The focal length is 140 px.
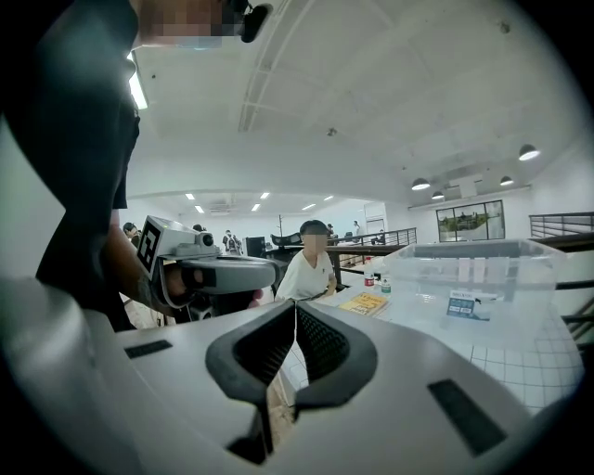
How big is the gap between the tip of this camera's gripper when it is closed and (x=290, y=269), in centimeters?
91.6

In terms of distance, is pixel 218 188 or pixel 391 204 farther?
pixel 391 204

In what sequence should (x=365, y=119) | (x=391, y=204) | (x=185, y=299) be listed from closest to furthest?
(x=185, y=299), (x=365, y=119), (x=391, y=204)

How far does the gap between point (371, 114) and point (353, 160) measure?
1.38 meters

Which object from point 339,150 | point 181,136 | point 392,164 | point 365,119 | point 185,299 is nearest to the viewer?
point 185,299

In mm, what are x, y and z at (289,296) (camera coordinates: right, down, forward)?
(-59, 449, 941)

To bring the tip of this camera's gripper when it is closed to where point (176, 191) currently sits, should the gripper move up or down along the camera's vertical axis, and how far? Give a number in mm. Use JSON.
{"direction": "up", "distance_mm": 809}

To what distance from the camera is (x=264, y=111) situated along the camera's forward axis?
2071 millimetres

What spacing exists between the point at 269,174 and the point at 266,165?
0.20 metres

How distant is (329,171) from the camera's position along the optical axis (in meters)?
3.24

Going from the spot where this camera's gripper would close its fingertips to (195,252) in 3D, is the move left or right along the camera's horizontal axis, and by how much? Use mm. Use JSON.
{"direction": "left", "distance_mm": 137}

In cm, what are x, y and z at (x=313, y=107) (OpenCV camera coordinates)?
(29.9, -239.0, 208.8)

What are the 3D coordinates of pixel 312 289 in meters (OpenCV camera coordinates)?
(0.111, 0.423, 0.996)

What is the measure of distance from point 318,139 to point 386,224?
13.346 ft

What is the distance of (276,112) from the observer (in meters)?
2.13

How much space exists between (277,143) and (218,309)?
3235mm

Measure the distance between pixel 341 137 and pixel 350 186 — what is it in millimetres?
1313

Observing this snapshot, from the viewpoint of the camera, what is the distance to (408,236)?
217.75 inches

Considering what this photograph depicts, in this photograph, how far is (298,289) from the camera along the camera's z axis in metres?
0.95

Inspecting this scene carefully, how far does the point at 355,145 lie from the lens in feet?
10.51

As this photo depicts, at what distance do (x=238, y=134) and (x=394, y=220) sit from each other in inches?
241.79

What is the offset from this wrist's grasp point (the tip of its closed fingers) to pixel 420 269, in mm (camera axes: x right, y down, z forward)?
(413, 66, 255)

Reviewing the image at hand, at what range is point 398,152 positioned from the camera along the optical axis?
3.35m

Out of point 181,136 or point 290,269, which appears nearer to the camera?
point 290,269

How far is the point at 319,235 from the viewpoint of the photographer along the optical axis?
922mm

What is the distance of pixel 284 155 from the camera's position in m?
2.75

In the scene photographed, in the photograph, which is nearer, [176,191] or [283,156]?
[176,191]
